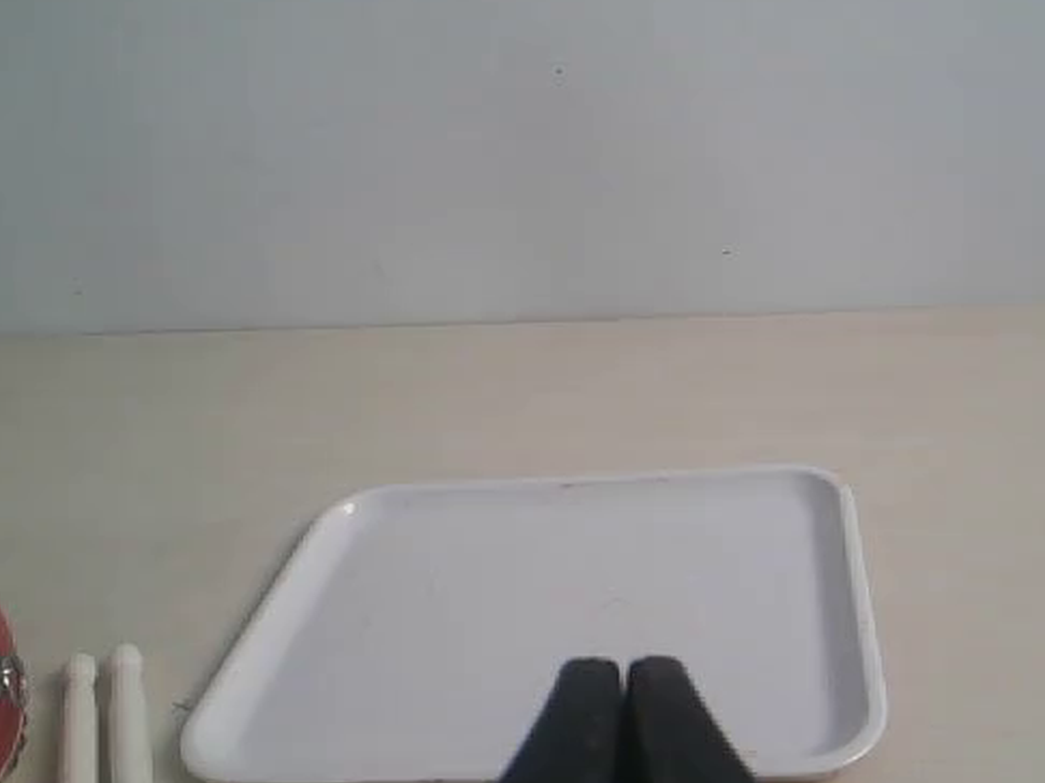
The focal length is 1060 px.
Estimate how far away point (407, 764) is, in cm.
38.7
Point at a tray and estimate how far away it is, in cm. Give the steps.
Location: (401, 650)
Opposite edges: (244, 632), (871, 621)
Apparent span = √((871 - 244)² + (632 - 621)²) = 627 px
True span ≈ 26.2 cm
Depth = focal length × true span / apparent span = 1060 × 26.2 / 627 = 44.3 cm
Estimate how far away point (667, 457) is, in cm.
55.5
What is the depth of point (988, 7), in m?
0.58
